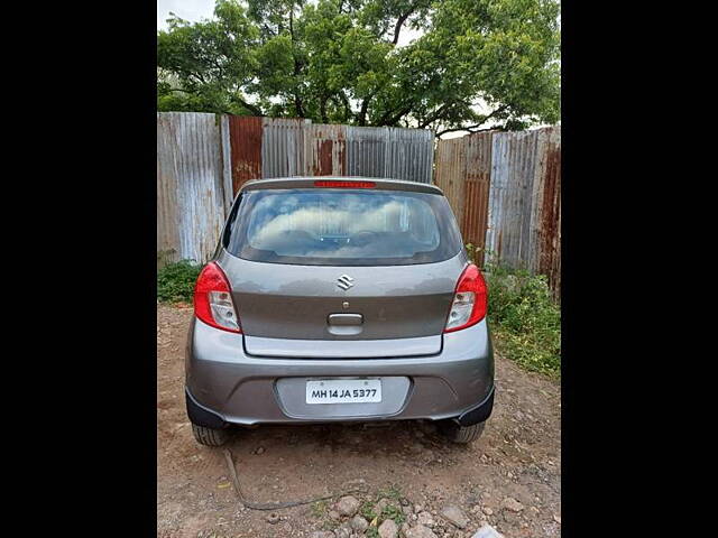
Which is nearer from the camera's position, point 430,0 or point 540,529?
point 540,529

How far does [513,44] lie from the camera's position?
29.2ft

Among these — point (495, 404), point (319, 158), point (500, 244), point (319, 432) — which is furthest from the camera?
point (319, 158)

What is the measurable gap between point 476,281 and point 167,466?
2091 millimetres

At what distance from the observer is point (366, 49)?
10.5 metres

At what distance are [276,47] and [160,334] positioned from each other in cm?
1030

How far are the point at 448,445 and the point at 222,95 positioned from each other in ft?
39.3

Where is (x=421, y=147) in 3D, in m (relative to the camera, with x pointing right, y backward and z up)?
(1.07, -6.71, 2.09)

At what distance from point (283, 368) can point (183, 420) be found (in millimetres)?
1363

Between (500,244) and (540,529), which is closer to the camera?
(540,529)

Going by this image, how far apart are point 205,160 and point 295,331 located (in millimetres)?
4844

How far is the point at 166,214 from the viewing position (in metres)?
5.82

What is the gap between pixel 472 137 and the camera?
5770mm

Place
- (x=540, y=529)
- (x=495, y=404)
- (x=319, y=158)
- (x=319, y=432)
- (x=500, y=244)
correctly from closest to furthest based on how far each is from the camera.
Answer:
(x=540, y=529), (x=319, y=432), (x=495, y=404), (x=500, y=244), (x=319, y=158)

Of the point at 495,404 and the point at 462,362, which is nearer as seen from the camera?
the point at 462,362

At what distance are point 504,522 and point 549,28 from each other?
11.7 metres

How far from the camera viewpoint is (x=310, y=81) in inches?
481

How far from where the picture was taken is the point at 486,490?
216 centimetres

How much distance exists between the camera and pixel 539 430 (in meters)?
2.77

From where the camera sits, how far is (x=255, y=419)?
195 cm

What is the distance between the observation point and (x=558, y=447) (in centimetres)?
260

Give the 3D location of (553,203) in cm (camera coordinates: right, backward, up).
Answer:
(225, -452, 76)

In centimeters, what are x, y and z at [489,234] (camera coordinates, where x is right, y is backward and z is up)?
(185, -554, 48)
